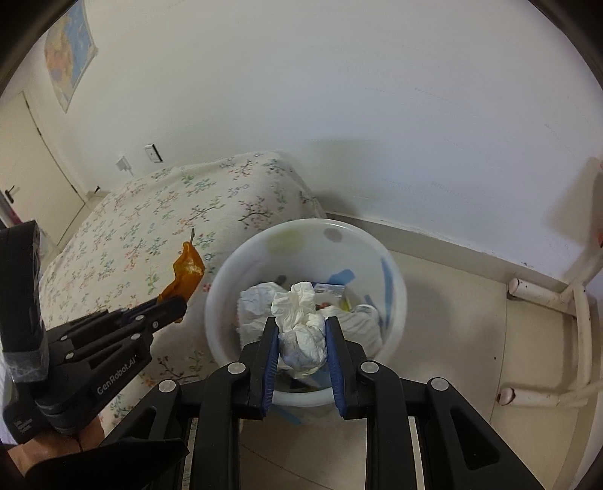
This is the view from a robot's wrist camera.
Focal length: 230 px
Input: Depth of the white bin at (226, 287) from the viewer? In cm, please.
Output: 23.2 cm.
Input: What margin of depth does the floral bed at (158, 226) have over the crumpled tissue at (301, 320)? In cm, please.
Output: 18.8 cm.
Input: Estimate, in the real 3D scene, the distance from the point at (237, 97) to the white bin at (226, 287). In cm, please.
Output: 44.2 cm.
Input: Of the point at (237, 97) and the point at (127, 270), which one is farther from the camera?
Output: The point at (237, 97).
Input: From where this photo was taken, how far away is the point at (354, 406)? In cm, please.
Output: 6.3 cm.
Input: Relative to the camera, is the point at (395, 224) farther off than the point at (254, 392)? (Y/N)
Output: Y.
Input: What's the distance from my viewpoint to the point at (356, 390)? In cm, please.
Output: 6.8 cm.
